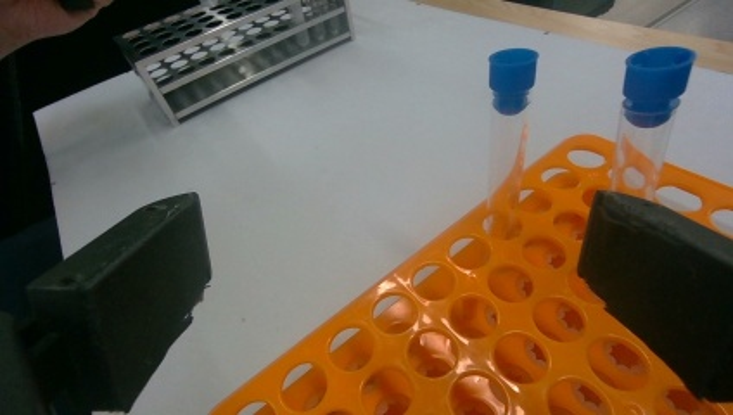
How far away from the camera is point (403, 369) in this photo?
139 millimetres

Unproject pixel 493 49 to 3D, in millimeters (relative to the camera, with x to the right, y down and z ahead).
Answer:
(136, -168, 399)

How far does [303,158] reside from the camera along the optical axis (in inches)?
12.70

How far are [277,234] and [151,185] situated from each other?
14.8cm

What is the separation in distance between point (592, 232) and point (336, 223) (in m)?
0.197

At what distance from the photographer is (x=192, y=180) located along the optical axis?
0.327 meters

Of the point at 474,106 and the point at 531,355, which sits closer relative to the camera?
the point at 531,355

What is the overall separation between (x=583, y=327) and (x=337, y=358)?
96 mm

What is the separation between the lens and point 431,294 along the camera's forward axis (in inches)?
6.39

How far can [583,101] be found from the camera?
31.2 cm

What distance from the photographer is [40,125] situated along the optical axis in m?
0.454

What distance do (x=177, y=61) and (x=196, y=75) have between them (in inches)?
1.29

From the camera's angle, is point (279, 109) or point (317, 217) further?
point (279, 109)

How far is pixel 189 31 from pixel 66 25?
0.329 ft

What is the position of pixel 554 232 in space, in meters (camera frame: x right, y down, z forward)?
(0.085, 0.011, 0.169)

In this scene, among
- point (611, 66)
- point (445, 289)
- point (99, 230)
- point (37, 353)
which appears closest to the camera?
point (37, 353)

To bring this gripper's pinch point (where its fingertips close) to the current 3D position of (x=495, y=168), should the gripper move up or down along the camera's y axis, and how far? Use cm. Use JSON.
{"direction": "up", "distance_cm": 2.3}

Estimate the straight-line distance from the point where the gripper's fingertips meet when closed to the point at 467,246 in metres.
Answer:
0.075

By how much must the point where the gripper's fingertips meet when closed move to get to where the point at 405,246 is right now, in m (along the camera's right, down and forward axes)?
(0.016, 0.018, 0.128)

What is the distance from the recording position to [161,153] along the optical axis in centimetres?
36.6

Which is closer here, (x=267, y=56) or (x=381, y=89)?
(x=381, y=89)

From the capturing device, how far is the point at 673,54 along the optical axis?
0.109 m

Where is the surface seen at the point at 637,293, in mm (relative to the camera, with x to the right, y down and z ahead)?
(52, 17, 72)

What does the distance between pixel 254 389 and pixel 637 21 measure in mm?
2324

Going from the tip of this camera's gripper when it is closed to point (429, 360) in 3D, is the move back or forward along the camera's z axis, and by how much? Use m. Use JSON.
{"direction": "forward", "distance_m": 0.034}

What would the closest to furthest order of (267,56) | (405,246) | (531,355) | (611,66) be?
1. (531,355)
2. (405,246)
3. (611,66)
4. (267,56)

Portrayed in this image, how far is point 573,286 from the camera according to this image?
0.153 m
